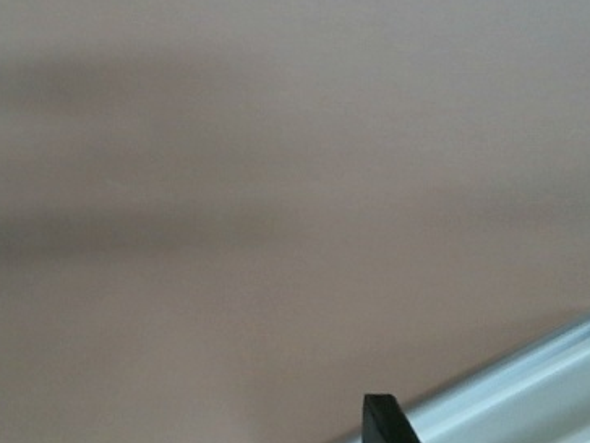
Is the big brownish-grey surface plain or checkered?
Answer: Plain
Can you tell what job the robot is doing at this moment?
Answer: No, no clear task visible
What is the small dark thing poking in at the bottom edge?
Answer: Probably a gripper fingertip
Tell me the distance between the camera and pixel column 472, row 330.
Answer: 45.4 cm
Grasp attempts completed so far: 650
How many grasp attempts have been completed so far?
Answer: 650 grasp attempts
Estimate the camera's range to the spot at column 538, row 427.
Answer: 41.8 cm
